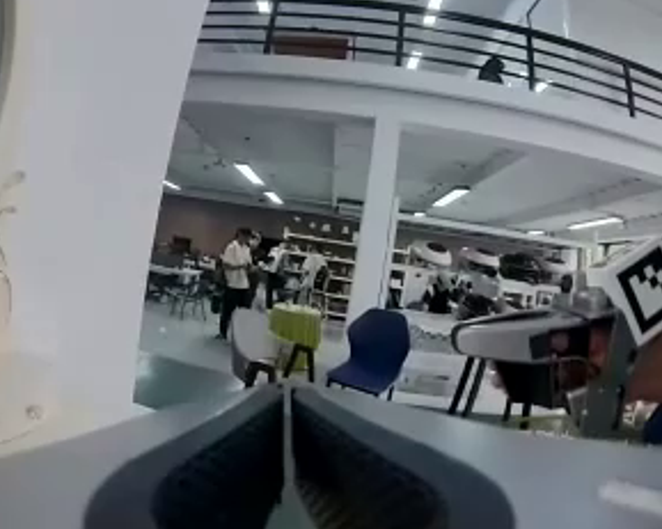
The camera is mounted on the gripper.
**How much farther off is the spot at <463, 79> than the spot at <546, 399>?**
7.8 feet

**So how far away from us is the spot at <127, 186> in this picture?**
2.6 feet

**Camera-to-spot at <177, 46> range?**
2.9 feet

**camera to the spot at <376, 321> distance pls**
8.2 feet

